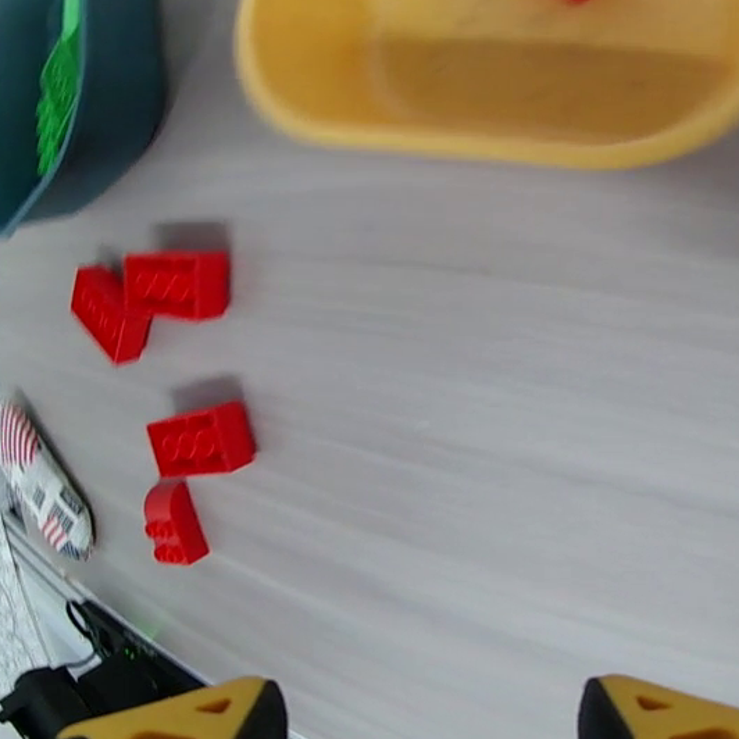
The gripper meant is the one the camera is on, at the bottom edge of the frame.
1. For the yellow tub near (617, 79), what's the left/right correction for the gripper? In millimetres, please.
Right: 56 mm
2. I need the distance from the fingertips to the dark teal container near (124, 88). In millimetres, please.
298 mm
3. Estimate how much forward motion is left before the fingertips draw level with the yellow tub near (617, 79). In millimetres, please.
136 mm
